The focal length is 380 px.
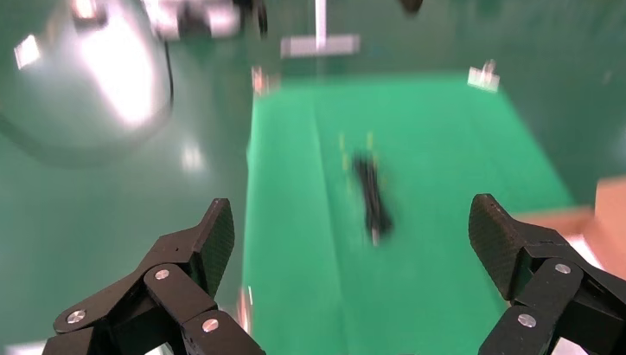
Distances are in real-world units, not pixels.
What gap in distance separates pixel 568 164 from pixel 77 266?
89.6cm

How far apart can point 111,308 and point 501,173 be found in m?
0.721

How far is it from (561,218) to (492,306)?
0.211 meters

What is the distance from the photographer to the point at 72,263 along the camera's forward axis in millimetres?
597

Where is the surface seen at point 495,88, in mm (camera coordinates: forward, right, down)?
(857, 422, -204)

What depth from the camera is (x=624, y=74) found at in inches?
37.19

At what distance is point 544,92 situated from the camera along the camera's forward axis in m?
0.890

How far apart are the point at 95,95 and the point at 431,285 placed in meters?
0.828

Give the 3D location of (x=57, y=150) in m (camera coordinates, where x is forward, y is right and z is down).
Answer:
(0.766, -0.508, -0.054)

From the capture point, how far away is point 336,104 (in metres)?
0.815

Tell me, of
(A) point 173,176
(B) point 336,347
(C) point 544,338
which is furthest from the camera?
(A) point 173,176

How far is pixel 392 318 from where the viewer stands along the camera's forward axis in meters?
0.517

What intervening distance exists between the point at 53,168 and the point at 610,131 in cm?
114.7

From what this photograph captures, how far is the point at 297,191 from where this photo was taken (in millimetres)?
656

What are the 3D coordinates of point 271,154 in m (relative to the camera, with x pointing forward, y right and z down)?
(0.712, -0.078, -0.043)

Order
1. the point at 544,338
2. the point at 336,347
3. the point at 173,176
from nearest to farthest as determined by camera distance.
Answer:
1. the point at 544,338
2. the point at 336,347
3. the point at 173,176

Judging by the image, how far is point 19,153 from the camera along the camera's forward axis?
759 mm

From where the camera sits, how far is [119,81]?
0.915m

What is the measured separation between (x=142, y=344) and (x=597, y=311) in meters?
0.115

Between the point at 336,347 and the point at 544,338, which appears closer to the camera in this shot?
the point at 544,338

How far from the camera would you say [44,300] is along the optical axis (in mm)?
557

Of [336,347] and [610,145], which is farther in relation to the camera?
[610,145]
